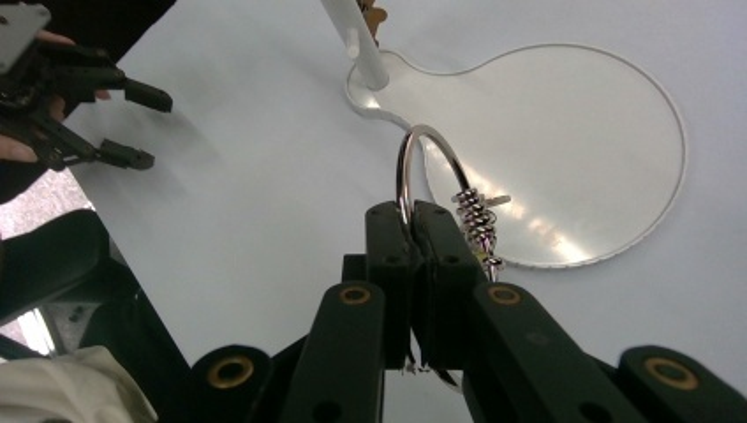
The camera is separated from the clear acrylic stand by 26 cm.
